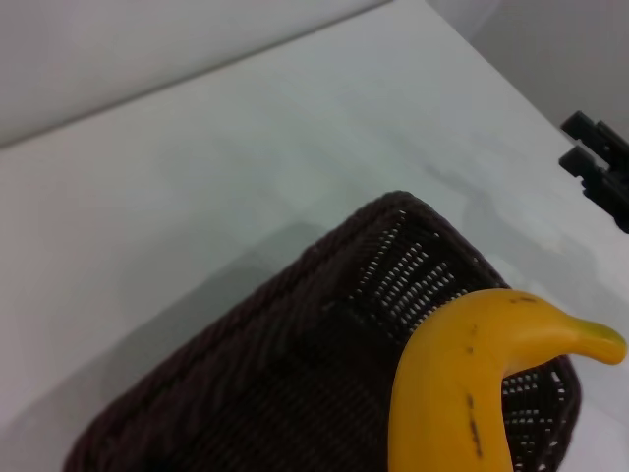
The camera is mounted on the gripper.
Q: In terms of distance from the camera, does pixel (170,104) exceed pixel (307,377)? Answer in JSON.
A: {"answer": true}
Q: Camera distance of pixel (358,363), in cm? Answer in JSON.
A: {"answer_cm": 48.9}
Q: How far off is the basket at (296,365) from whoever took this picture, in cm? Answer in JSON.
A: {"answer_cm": 46.5}
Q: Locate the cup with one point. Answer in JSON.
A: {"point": null}
